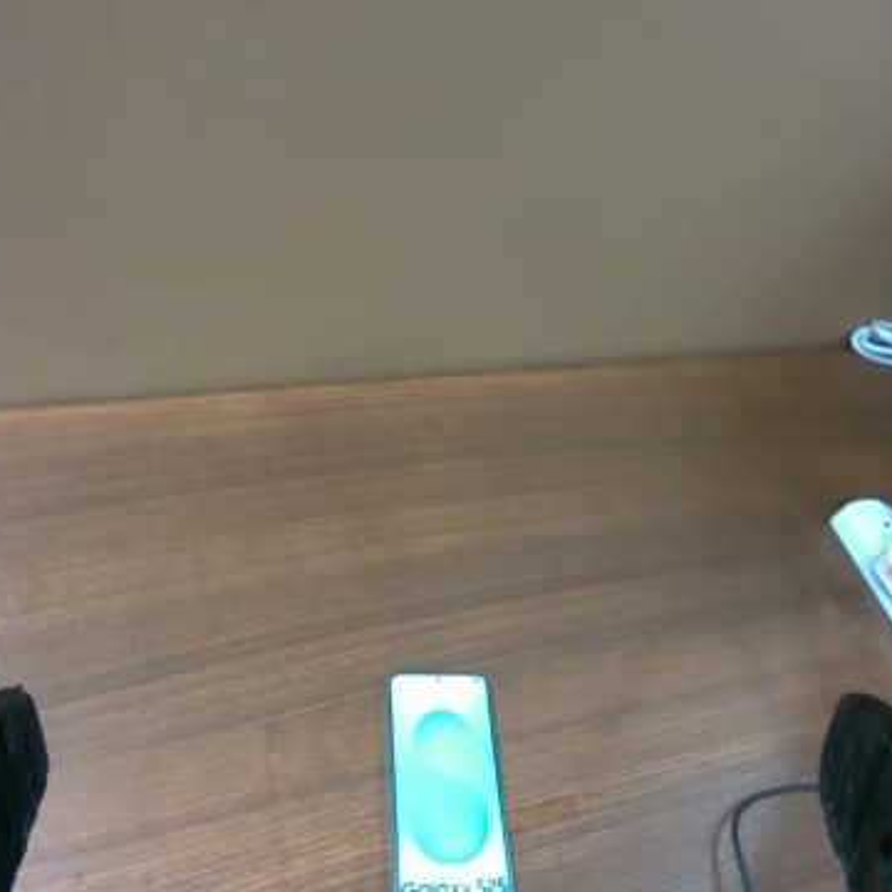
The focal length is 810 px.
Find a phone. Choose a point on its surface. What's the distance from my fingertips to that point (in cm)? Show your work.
Where the fingertips would meet: at (436, 732), depth ≈ 9.5 cm
Phone: at (452, 831), depth ≈ 49.1 cm
Forward = object depth - fingertip depth = 49.1 - 9.5 = 39.6 cm
Right of the fingertips ≈ 0.5 cm
Down from the fingertips ≈ 20.2 cm
Distance = √(forward² + right² + down²) = √(39.6² + 0.5² + 20.2²) = 44.5 cm
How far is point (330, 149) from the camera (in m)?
0.521
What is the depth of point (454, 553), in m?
0.623
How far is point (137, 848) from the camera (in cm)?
45.2
